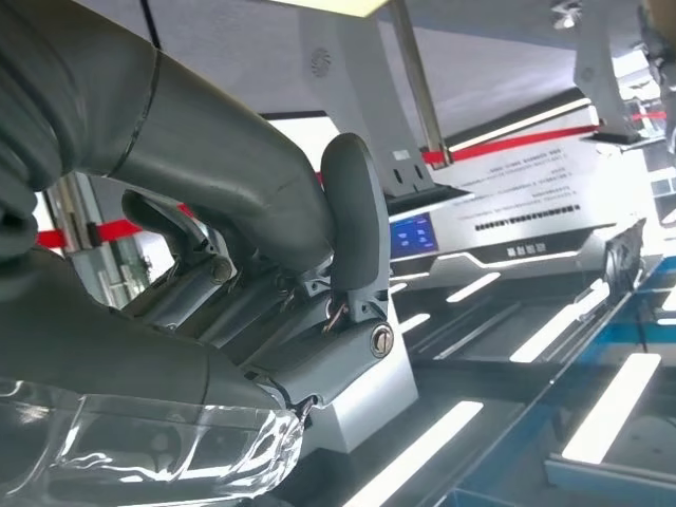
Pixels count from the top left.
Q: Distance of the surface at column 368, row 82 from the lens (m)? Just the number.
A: 1.41
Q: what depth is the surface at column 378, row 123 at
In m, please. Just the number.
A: 1.40
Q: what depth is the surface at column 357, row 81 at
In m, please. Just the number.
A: 1.38
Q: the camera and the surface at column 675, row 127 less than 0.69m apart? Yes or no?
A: No.
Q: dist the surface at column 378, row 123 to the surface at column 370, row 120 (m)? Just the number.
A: 0.03
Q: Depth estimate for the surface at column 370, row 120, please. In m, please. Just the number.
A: 1.39
